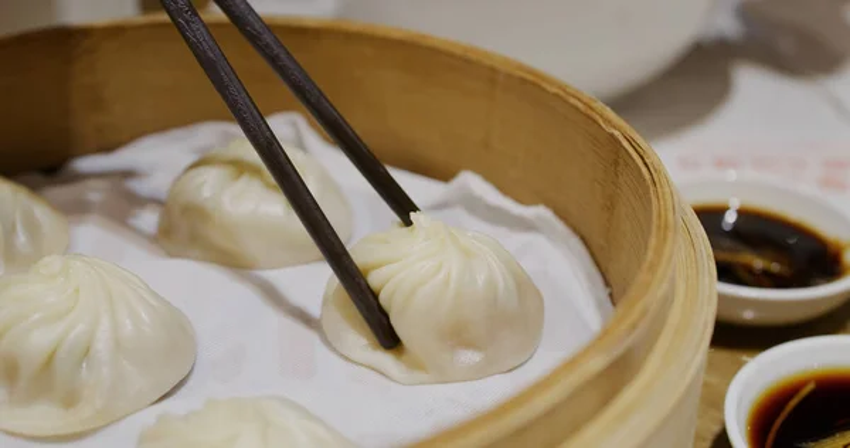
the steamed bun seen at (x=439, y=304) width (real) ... 6 centimeters
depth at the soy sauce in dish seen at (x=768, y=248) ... 41 centimeters
